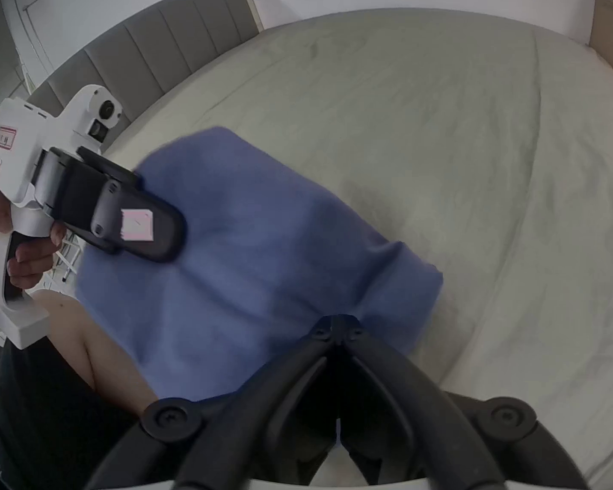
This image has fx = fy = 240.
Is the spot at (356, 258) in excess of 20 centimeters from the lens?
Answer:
no
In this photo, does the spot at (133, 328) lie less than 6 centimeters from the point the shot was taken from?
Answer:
no
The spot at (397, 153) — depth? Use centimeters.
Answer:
18.6 centimeters
